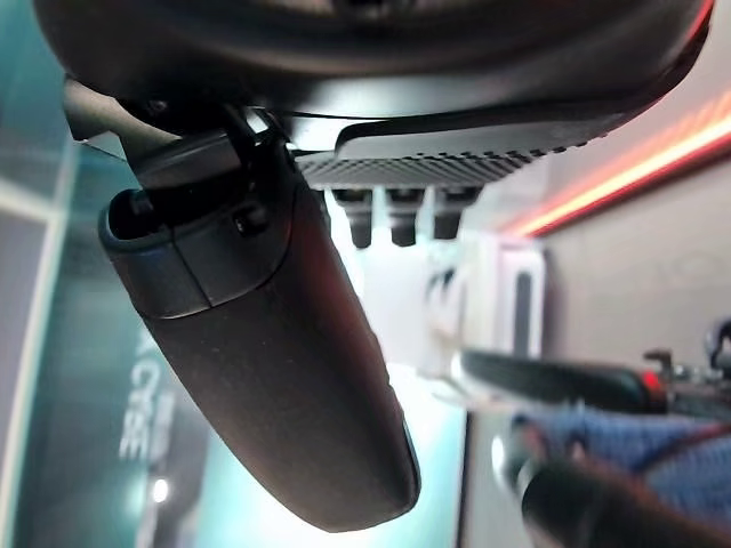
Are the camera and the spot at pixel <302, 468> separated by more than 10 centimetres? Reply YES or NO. NO
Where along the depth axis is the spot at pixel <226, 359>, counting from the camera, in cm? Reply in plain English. In camera coordinates, the spot at pixel <226, 359> has a depth of 6 centimetres.
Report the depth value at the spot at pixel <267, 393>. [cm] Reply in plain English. The spot at pixel <267, 393> appears at a camera distance of 7 centimetres.
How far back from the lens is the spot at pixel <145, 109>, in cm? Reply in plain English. In camera coordinates, the spot at pixel <145, 109> has a depth of 5 centimetres.
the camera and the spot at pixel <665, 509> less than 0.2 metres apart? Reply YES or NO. YES
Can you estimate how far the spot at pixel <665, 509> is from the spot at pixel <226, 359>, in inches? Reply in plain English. In the real scene, the spot at pixel <226, 359> and the spot at pixel <665, 509> are separated by 6 inches, point to point.
